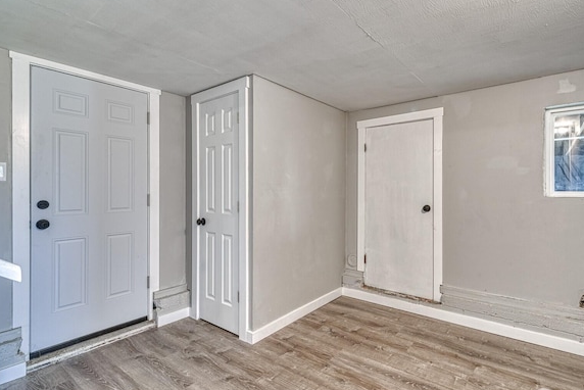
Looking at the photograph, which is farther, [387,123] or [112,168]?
[387,123]

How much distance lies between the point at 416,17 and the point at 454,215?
1963 mm

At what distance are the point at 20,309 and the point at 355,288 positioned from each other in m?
3.06

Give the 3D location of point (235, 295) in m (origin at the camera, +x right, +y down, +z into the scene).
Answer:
(-0.50, 0.89, 2.68)

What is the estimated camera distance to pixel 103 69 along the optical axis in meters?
2.44

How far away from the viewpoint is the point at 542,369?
2.11 metres

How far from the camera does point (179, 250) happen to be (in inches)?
123

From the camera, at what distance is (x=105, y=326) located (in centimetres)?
261

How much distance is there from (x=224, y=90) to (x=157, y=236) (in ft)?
5.01

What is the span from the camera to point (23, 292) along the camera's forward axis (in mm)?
2184

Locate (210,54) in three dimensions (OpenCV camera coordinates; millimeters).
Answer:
(-575, -1000, 2148)

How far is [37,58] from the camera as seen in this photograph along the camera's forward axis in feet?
7.31

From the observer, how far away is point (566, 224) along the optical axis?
237 cm

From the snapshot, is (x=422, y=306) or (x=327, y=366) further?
(x=422, y=306)

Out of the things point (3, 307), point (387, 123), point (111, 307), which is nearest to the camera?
point (3, 307)

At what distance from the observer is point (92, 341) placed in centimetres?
248

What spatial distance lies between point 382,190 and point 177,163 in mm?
2256

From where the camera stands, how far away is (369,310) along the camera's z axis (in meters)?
3.20

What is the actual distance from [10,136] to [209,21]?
1.65 meters

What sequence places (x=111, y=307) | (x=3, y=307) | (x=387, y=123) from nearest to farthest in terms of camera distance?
(x=3, y=307) → (x=111, y=307) → (x=387, y=123)

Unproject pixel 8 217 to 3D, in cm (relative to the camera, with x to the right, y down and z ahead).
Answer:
(-196, 16, 214)

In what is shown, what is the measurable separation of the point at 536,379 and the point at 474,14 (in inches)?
93.6

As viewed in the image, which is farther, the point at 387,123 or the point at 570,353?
the point at 387,123
